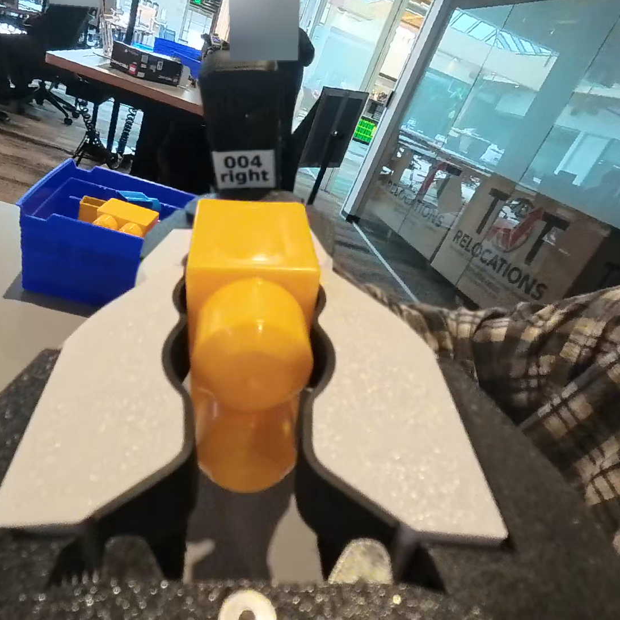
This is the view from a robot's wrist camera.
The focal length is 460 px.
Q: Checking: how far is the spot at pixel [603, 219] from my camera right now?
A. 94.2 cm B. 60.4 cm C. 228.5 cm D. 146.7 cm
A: C
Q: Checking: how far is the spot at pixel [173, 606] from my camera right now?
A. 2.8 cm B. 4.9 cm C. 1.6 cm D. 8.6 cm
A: B
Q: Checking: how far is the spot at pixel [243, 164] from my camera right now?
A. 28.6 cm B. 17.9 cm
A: A
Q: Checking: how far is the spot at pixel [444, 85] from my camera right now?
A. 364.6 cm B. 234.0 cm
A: A
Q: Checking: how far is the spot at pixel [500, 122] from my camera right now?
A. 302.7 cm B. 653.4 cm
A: A
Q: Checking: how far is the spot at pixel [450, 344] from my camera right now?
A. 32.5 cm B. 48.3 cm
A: B
